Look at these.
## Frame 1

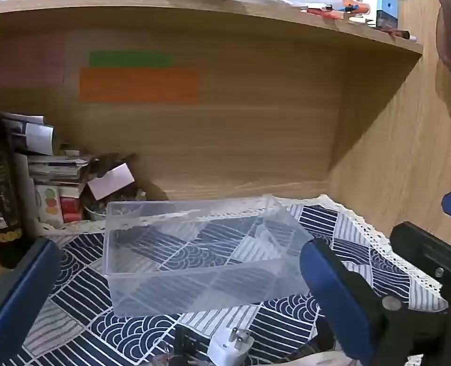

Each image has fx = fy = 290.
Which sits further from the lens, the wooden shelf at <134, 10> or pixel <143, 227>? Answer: Pixel <143, 227>.
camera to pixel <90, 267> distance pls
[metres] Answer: Around 0.35 meters.
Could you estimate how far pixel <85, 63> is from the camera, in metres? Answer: Around 0.42 meters.
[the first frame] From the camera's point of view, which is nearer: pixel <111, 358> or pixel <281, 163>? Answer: Pixel <111, 358>.
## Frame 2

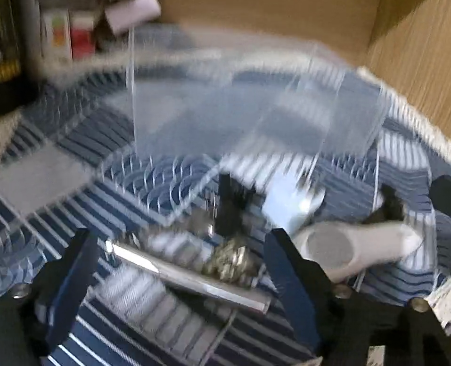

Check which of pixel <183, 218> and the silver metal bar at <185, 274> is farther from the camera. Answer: Pixel <183, 218>.
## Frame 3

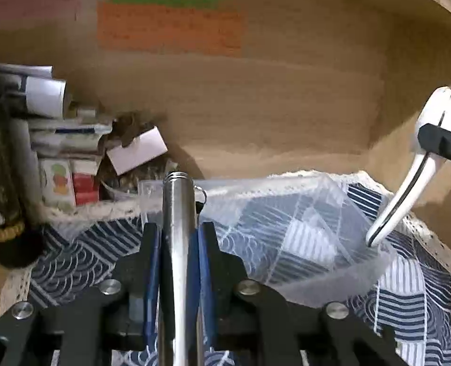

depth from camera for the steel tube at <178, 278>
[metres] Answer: Around 0.11 meters.
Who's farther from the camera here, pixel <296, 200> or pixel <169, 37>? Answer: Pixel <296, 200>.
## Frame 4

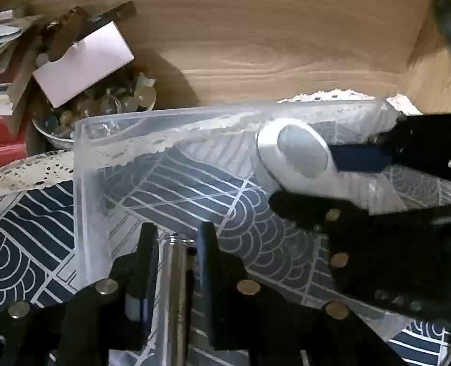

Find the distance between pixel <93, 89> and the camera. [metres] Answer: Around 0.20 meters.
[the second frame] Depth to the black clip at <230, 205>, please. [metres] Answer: Around 0.20 meters.
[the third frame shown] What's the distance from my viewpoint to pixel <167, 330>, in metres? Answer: Around 0.09 meters.
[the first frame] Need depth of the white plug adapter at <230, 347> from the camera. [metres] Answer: Around 0.25 meters.
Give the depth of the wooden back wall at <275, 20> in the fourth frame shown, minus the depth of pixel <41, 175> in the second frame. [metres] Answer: 0.08 meters.
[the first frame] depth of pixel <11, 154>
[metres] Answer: Around 0.30 meters.
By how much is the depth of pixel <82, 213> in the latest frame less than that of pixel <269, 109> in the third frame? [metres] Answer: 0.34 meters.
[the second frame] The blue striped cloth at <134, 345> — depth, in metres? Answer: Around 0.13 meters.
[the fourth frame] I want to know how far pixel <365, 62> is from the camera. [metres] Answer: Around 0.36 meters.
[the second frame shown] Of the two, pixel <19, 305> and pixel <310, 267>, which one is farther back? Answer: Pixel <310, 267>.
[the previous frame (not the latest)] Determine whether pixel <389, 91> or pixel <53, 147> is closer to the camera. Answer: Pixel <53, 147>.
